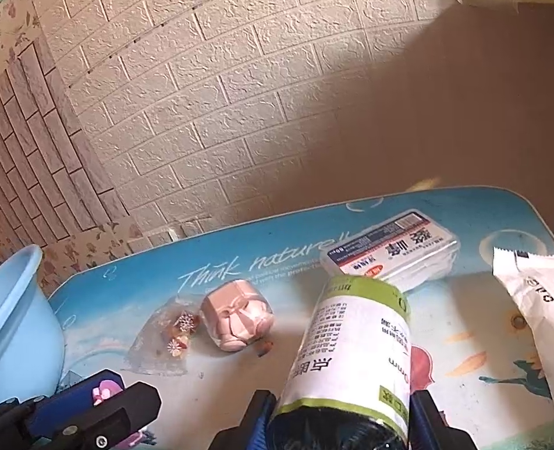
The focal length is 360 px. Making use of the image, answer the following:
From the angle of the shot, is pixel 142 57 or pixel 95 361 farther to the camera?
pixel 142 57

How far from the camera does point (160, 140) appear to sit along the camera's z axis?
80.4 centimetres

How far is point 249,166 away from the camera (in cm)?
80.0

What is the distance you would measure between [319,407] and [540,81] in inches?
29.85

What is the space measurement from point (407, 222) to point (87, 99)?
0.851 meters

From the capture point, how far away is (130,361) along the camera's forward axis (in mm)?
243

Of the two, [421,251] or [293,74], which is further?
[293,74]

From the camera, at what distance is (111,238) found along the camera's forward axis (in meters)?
1.014

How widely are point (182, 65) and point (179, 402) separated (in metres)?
0.690

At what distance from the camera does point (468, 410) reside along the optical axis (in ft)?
0.415

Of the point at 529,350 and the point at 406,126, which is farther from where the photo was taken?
the point at 406,126

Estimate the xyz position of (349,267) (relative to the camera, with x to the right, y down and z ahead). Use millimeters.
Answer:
(42, 25, 205)

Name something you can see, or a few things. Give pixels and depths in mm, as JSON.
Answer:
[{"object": "green-white labelled roll", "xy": [348, 370], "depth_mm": 93}]

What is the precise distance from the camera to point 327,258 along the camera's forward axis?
0.222m

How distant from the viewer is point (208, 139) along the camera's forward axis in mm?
781

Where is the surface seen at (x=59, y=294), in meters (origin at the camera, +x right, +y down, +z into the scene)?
(-0.307, 0.076, 0.424)

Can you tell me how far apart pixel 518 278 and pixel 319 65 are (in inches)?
23.50

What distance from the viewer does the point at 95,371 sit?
252 millimetres
